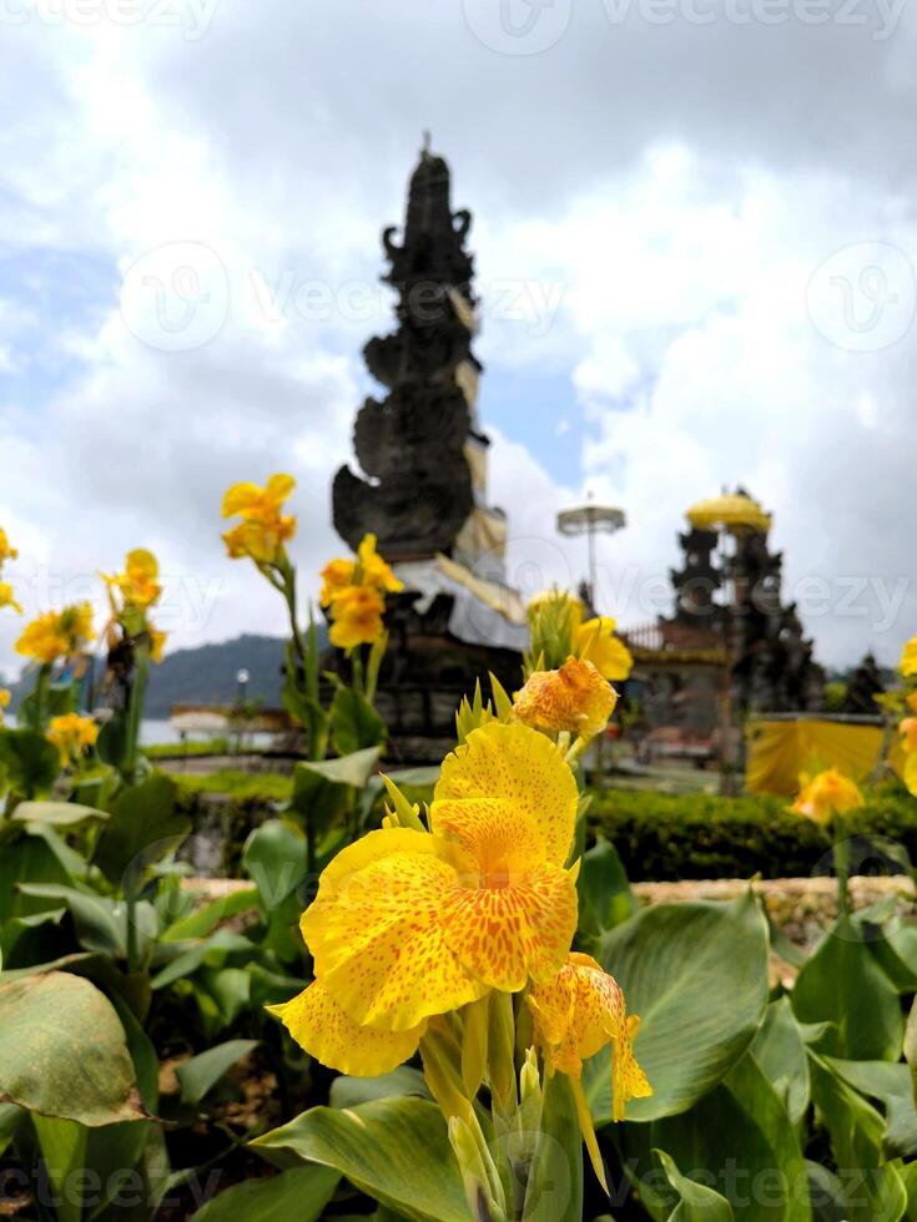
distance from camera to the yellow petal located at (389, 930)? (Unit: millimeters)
The camera is separated from the yellow petal located at (389, 930) by 313 mm.

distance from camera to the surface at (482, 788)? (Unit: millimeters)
The camera is separated from the surface at (482, 788) by 340 mm.

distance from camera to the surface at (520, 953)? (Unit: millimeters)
The camera is separated from the surface at (520, 953) by 308 mm.

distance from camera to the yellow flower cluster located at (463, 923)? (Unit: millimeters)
The camera is separated from the yellow flower cluster located at (463, 923) by 313 mm.

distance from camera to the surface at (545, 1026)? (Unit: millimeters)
The camera is separated from the surface at (545, 1026) by 323 mm.

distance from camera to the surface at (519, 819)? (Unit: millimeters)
The camera is separated from the surface at (519, 819) by 334 mm.

